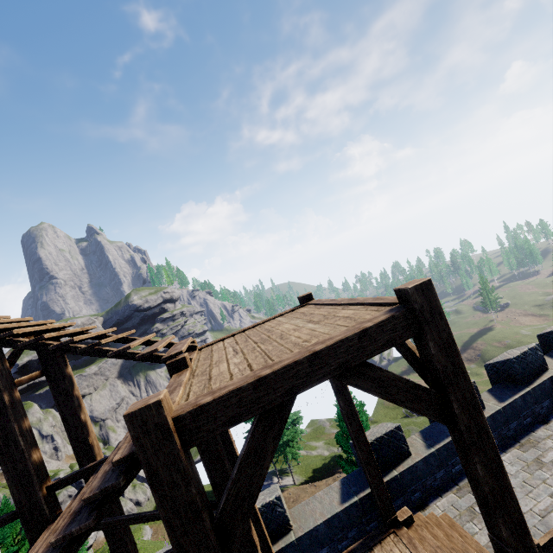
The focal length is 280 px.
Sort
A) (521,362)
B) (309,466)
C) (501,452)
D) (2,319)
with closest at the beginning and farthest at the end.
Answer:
(2,319), (501,452), (521,362), (309,466)

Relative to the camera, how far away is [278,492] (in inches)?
293

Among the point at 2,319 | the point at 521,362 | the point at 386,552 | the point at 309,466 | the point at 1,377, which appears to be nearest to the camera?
the point at 1,377

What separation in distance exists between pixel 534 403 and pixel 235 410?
11246 millimetres

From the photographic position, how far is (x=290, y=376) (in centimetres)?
266

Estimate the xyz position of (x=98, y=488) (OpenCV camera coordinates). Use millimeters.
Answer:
(-1638, 1948, 2539)

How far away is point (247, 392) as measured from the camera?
2.56 m

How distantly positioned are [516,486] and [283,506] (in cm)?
612

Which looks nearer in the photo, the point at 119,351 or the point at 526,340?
the point at 119,351

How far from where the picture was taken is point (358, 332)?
285 centimetres

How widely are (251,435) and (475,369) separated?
84.5 m

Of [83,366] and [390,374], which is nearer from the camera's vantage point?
[390,374]

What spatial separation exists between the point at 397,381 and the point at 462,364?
2.52 ft

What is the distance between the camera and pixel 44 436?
53125 millimetres

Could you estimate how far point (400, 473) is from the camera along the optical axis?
7.75 metres

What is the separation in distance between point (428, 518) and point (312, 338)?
7366 millimetres

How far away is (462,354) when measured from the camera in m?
73.9

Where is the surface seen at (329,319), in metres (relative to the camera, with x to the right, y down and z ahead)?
(0.80, 0.64, 4.15)

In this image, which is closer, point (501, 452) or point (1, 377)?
point (1, 377)

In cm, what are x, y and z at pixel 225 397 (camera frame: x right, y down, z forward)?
(-46, 110, 251)

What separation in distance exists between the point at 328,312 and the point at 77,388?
5.18 m

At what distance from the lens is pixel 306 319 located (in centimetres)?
496

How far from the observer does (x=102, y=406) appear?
6600cm
